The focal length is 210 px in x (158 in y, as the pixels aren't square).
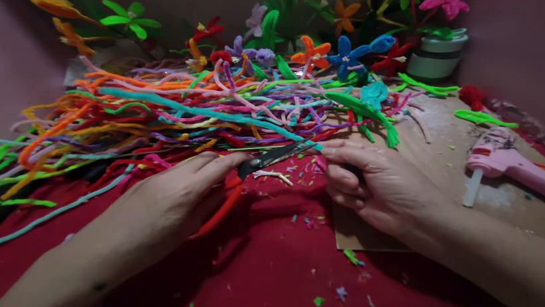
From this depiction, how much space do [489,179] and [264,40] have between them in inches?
16.17

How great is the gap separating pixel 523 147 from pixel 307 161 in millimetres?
273

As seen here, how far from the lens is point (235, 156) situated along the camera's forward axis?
7.92 inches

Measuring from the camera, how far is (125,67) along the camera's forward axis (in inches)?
17.02

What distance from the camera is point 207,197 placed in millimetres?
186

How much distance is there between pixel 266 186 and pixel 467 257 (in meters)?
0.18

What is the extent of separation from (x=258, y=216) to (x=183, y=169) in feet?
0.35

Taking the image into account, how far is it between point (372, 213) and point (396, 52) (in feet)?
1.16

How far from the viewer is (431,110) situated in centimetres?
29.8

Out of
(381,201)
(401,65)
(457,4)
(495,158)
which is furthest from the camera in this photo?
(401,65)

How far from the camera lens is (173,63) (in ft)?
1.48

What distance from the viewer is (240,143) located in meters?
0.30

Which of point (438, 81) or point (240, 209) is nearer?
point (240, 209)

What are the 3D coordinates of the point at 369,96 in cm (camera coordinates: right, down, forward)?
(14.5, -11.2, 28.6)

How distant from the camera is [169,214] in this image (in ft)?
0.53

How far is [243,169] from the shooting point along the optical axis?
0.20 m

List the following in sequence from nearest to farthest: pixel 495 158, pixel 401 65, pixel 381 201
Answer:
pixel 381 201
pixel 495 158
pixel 401 65

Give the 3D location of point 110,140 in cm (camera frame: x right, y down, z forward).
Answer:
(-22.6, -2.8, 32.1)

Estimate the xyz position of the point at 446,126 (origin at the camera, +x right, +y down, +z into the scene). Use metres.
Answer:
(0.250, -0.050, 0.276)

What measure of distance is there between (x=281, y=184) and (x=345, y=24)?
0.41 m

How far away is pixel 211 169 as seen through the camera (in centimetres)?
18.4

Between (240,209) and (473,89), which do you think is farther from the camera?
(473,89)

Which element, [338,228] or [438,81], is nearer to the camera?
[338,228]
